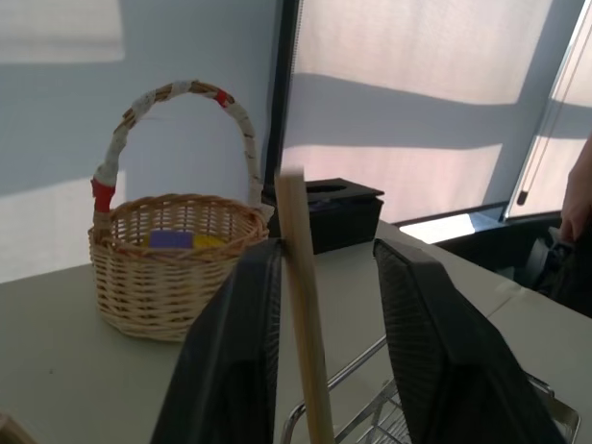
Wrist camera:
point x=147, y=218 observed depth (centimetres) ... 51.4
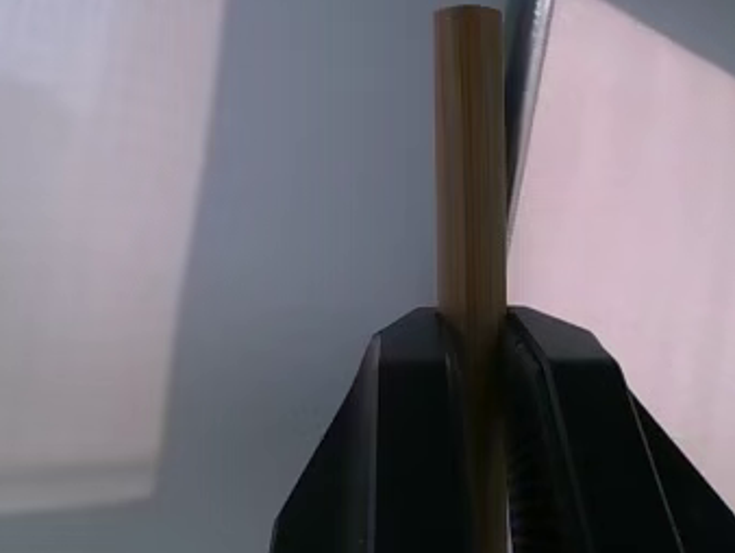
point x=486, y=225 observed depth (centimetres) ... 9.7
